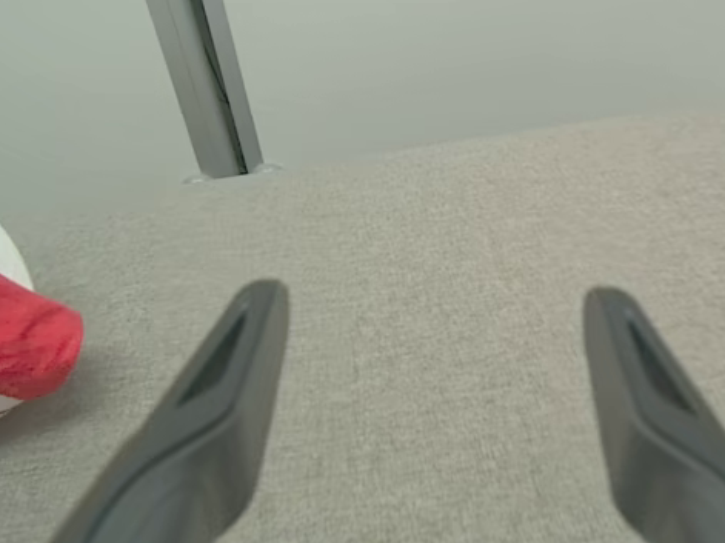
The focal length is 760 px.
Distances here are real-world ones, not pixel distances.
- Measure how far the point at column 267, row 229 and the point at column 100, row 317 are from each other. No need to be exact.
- ~0.09 m
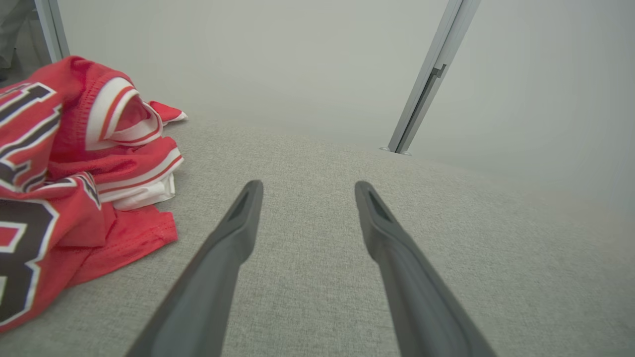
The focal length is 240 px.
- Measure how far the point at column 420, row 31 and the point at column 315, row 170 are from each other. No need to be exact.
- ~0.49 m
